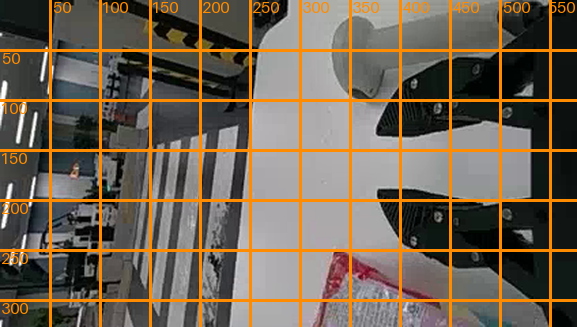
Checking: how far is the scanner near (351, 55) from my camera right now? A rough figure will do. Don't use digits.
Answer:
one foot
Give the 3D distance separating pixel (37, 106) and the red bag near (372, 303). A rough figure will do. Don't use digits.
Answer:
forty-two feet
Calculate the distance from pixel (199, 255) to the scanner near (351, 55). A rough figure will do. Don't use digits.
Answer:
nine feet
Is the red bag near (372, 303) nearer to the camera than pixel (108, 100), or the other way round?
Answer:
the red bag near (372, 303)
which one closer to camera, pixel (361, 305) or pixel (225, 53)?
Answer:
pixel (361, 305)
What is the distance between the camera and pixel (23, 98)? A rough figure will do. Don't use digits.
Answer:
twenty-six feet
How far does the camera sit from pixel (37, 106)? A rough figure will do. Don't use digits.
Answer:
thirty-two feet
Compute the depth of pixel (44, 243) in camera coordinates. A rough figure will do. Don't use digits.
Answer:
thirty-two feet
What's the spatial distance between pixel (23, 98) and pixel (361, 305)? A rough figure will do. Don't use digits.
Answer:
thirty-five feet
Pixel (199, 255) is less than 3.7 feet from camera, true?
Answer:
no
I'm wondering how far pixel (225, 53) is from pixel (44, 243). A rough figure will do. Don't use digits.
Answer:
thirty-six feet
